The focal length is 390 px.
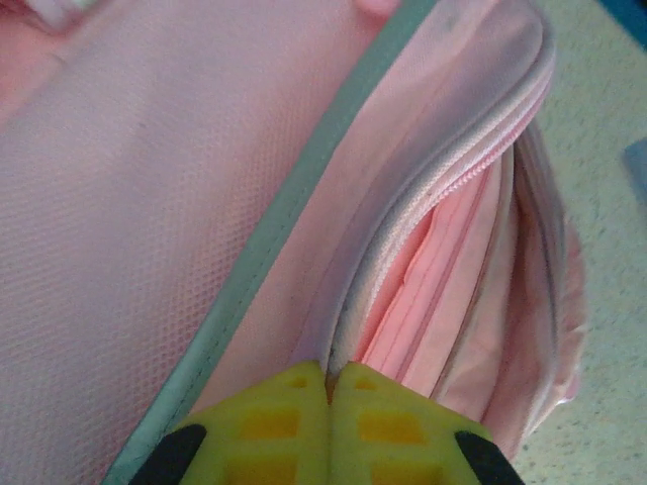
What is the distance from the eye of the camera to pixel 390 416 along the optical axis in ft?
0.229

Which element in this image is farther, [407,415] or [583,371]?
[583,371]

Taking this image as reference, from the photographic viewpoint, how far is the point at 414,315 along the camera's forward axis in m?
0.161

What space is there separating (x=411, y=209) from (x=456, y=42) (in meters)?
0.078

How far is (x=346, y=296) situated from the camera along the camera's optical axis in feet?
0.304

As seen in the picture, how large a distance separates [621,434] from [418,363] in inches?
7.98

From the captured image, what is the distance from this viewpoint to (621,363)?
27.2cm

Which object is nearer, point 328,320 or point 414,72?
point 328,320

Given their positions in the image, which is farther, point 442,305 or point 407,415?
point 442,305

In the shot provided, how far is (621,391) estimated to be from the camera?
10.54 inches

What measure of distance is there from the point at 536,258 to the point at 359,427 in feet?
0.570

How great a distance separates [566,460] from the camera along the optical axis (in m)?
0.246

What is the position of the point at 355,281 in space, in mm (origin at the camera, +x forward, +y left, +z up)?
(93, -8, -9)

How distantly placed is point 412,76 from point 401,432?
0.114 metres

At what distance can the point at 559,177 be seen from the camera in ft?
0.965

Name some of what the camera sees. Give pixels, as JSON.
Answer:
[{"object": "bag", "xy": [152, 202]}]

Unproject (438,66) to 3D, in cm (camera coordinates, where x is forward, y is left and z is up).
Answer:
(13.6, -4.0, 6.1)

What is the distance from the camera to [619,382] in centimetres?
26.9
